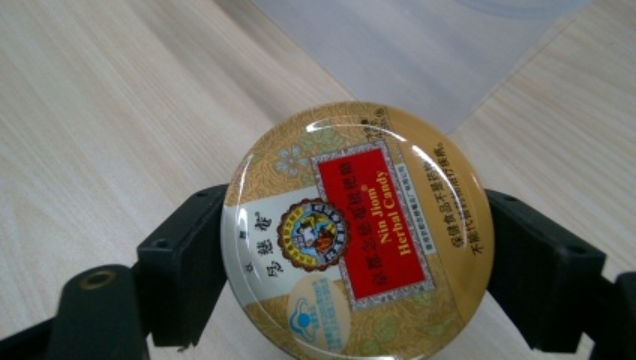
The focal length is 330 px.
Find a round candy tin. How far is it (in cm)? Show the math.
Position in the image: (356, 231)
Opposite edges: (222, 230), (492, 230)
Size in pixels = 492 - 222 = 270 px
Real size ≈ 6.0 cm
Depth = focal length · real size / size in pixels = 330 · 6.0 / 270 = 7.3 cm
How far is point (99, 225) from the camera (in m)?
0.159
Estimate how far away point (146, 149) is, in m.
0.174
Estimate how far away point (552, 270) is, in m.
0.062
